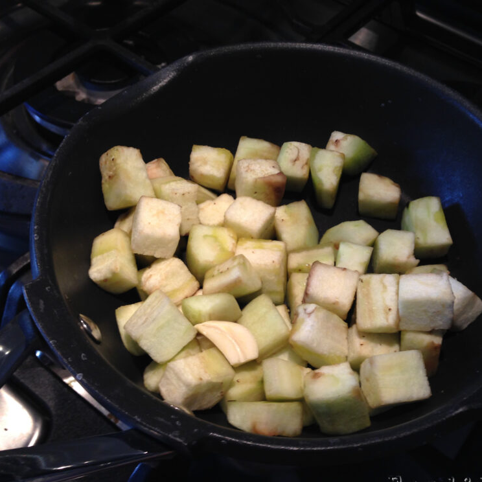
[request] distance the diced eggplant cube at pixel (x=267, y=417) and the pan rim at pixel (x=208, y=427)
Answer in a sentence.
[reply] Measured point to point, the diced eggplant cube at pixel (x=267, y=417) and the pan rim at pixel (x=208, y=427) are 5.7 centimeters apart.
[request] Give me the range from the camera to the pan rim. Answer in a sentence.
[reply] In this image, the depth of the pan rim is roughly 38.5 centimeters.
[request] I need the actual distance from point (x=153, y=243) to point (x=68, y=355), not the on-screen one. Answer in a sentence.
[reply] A straight line from point (x=153, y=243) to point (x=68, y=355) would be 10.6 centimeters long.
